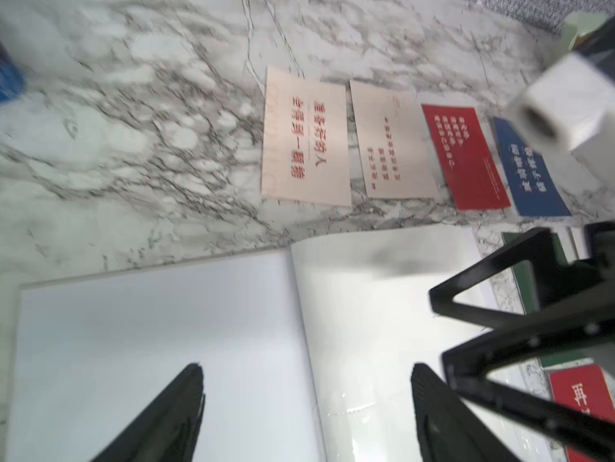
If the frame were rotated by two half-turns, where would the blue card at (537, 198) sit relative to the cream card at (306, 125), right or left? Right.
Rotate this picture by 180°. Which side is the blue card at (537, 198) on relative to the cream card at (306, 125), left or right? Left.
